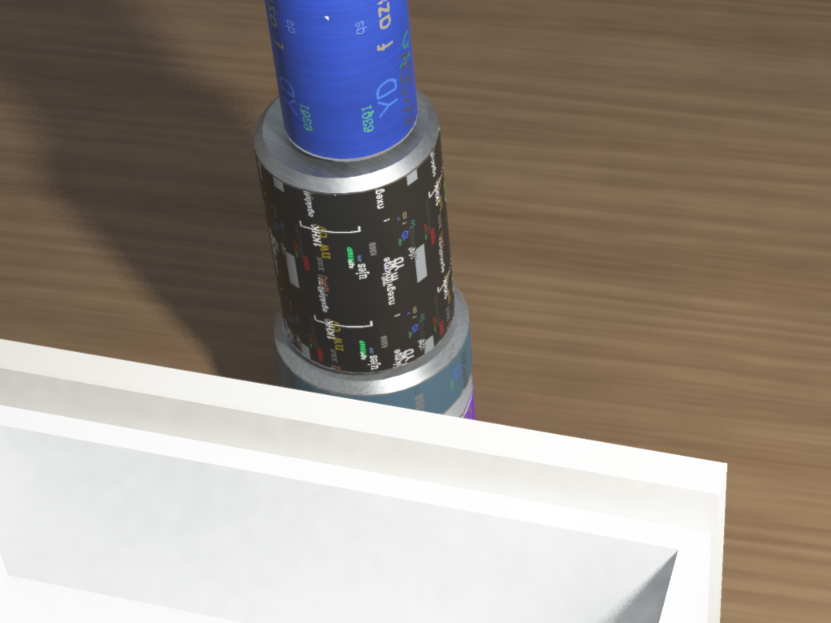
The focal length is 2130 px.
Who is nearer to the camera, the surface at x=41, y=368 or the can at x=359, y=247? Tell me briefly.

The closer one is the surface at x=41, y=368.

Estimate the distance from the camera to the surface at x=444, y=122. (Unit: inches) Tell me briefly.

I'd estimate 44.0 in.

Depth estimate for the surface at x=407, y=255, please. (Unit: inches) Tell me briefly.

That's 33.6 in.

Would you say the surface at x=270, y=60 or the surface at x=181, y=356 is farther from the camera? Tell me briefly.

It's the surface at x=270, y=60.

Can you tell if the surface at x=264, y=461 is more than 50 in away from the camera?

No

If I'm looking through this camera, how far away is the surface at x=346, y=330? (Unit: inches) Tell me briefly.

It's roughly 34.4 in from the lens.

